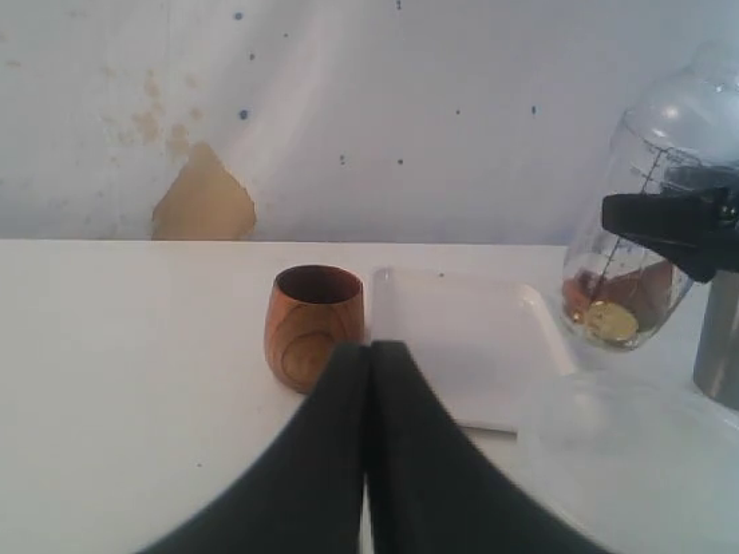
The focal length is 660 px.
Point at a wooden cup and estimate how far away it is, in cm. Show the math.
Pixel: (293, 333)
Edge pixels: (265, 329), (363, 329)
Span in the image = 363 − 265 = 98 px
Real span ≈ 6.1 cm
Distance from the camera = focal length × real span ÷ span in the image = 660 × 6.1 ÷ 98 = 41.1 cm
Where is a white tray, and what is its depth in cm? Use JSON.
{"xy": [483, 339], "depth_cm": 49.7}
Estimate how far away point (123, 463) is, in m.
0.344
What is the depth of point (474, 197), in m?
0.675
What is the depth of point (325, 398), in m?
0.093
